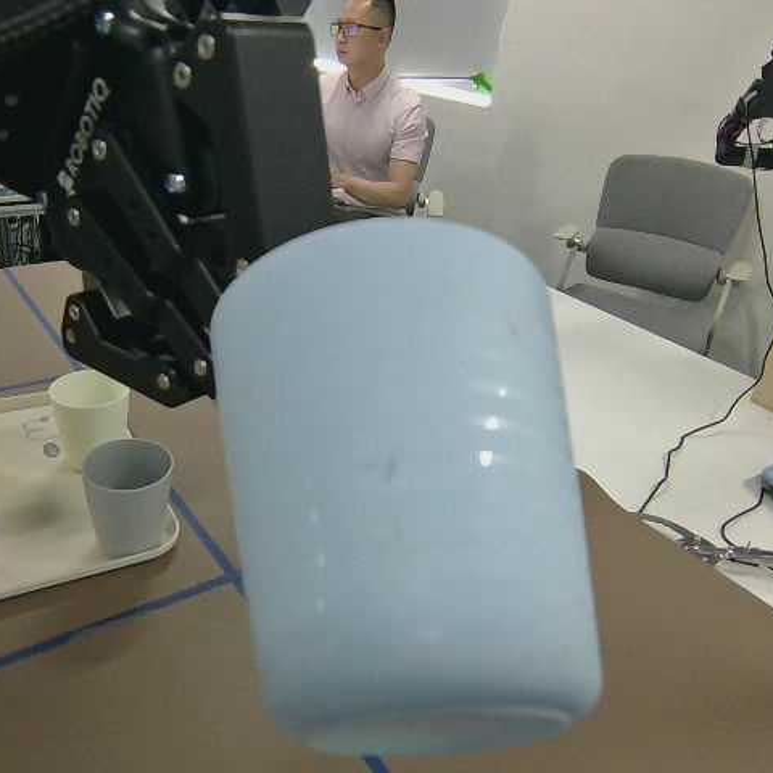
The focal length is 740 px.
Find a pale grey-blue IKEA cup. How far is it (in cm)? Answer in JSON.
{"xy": [409, 516], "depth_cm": 12.1}
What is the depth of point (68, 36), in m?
0.197
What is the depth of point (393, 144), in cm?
258.7
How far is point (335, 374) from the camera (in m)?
0.130
